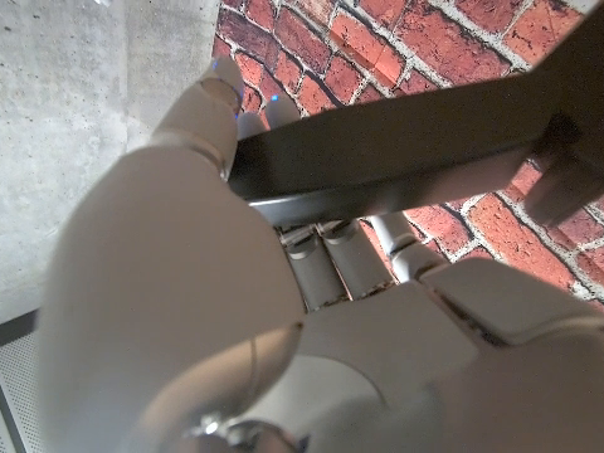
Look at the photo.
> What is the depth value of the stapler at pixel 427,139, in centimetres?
~10.1 cm.
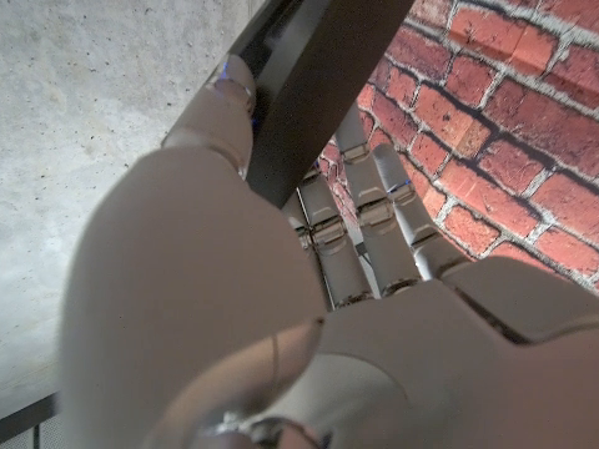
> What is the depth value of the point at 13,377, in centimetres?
~101.7 cm.
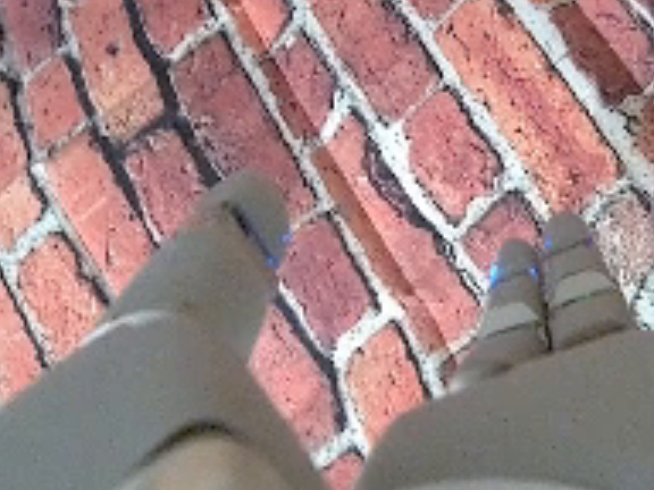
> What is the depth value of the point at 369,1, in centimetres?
~60.4 cm.
